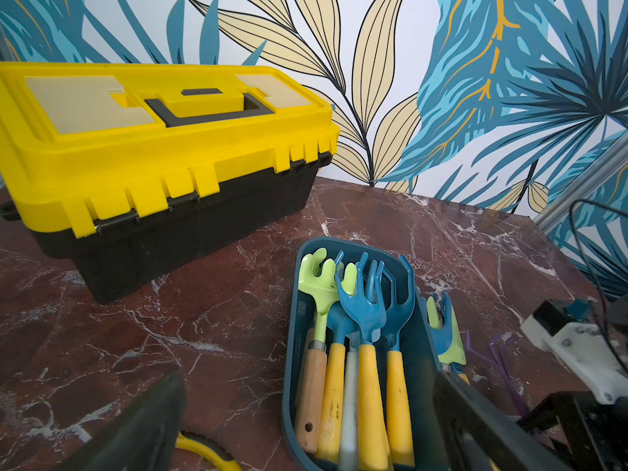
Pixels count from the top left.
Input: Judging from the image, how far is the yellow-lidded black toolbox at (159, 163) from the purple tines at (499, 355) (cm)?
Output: 50.3 cm
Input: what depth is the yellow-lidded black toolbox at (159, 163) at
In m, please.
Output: 0.225 m
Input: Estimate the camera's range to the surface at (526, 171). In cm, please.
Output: 66.1 cm
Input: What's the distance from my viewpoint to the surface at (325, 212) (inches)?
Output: 20.2 in
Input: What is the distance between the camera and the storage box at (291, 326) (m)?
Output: 0.264 m
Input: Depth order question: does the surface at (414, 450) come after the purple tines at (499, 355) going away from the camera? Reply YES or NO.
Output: NO
